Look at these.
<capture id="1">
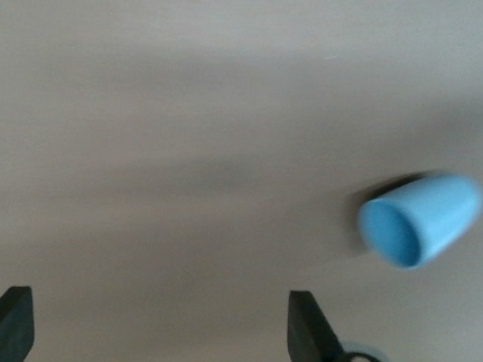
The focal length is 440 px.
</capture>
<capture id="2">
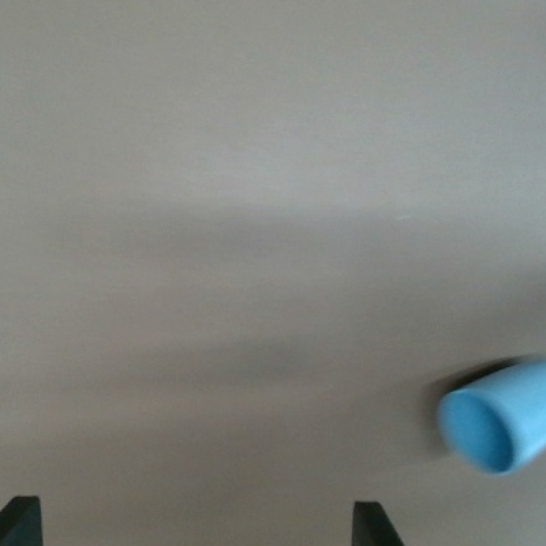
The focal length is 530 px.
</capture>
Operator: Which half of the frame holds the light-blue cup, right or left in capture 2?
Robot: Right.
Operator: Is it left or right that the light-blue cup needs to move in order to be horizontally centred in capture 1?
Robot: Left.
